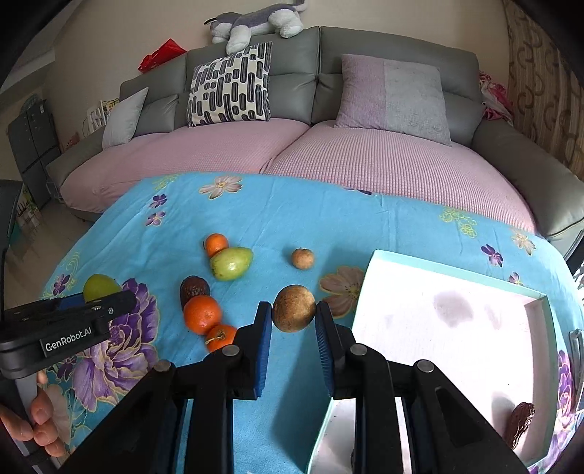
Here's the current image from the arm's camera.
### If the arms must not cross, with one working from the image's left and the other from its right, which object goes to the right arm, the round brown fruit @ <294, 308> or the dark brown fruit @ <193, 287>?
the round brown fruit

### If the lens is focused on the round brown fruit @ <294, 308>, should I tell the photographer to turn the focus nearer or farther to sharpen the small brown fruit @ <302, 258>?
farther

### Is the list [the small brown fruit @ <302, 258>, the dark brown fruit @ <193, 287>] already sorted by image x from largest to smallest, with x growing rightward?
yes

